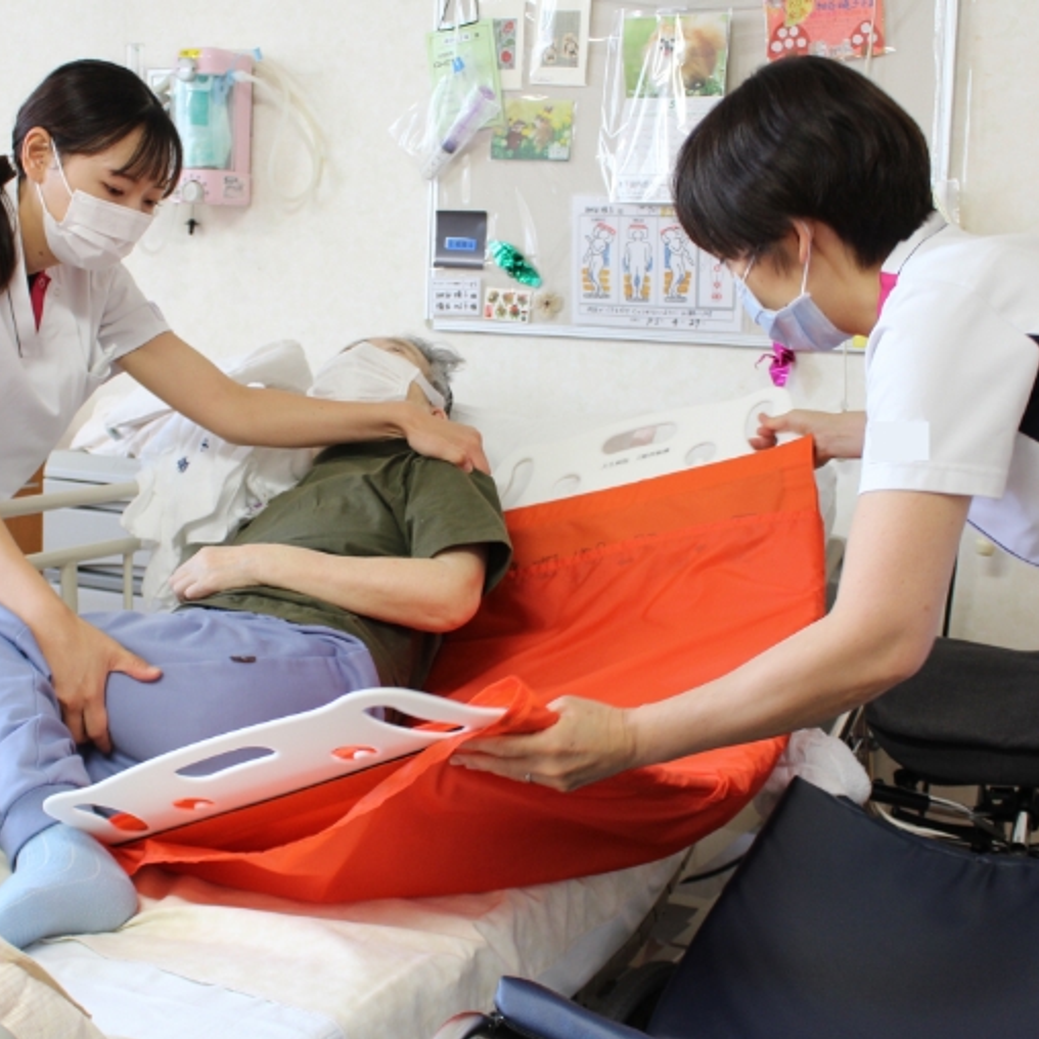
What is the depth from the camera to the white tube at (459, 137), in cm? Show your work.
Edges: (493, 90), (420, 172)
True size parallel to the image plane ≈ 23.0 cm
Apparent size = sqrt((493 - 420)^2 + (172 - 90)^2) = 110 px
Focal length ≈ 1320 px
Depth = focal length * true size / apparent size = 1320 * 23.0 / 110 = 276.0 cm
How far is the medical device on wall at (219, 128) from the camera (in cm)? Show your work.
Edges: (217, 48), (211, 205)
True size parallel to the image plane ≈ 34.8 cm
Apparent size = sqrt((217 - 211)^2 + (205 - 48)^2) = 157 px
Depth = focal length * true size / apparent size = 1320 * 34.8 / 157 = 292.6 cm
